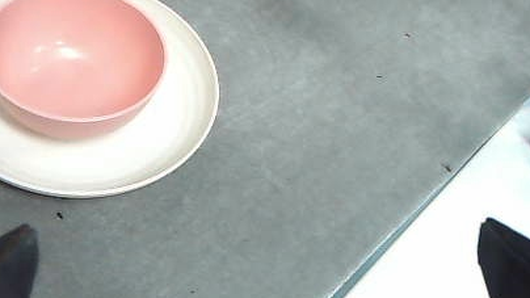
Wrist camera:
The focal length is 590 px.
Suppose the plate @ (x=121, y=160) moved straight down the image without any sideways drift. Would it end up in the left half of the frame? Answer: yes
Does the bowl @ (x=71, y=55) come after or before the image centre in a left-to-right scan? Answer: before
